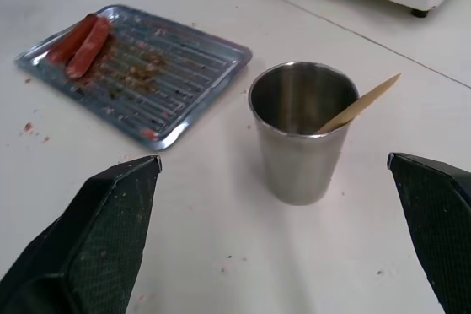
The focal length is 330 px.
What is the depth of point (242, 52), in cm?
33.6
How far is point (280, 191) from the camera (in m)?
0.227
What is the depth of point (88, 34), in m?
0.367
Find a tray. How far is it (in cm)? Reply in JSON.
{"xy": [160, 70], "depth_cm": 33.2}
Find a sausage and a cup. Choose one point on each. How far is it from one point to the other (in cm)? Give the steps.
Sausage: pixel (79, 64), depth ≈ 32.9 cm
Cup: pixel (295, 96), depth ≈ 21.7 cm
Gap in the image plane ≈ 20.9 cm
Depth gap = 32.9 − 21.7 = 11.2 cm
Distance = √(gap in the image plane² + depth gap²) = √(20.9² + 11.2²) = 23.7 cm
